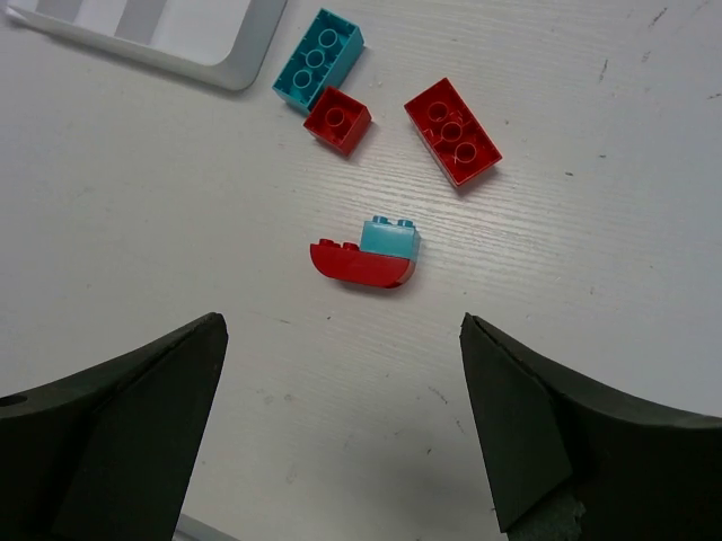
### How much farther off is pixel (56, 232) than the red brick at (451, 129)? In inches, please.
3.5in

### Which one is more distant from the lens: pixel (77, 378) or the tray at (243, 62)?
The tray at (243, 62)

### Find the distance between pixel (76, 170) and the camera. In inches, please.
14.3in

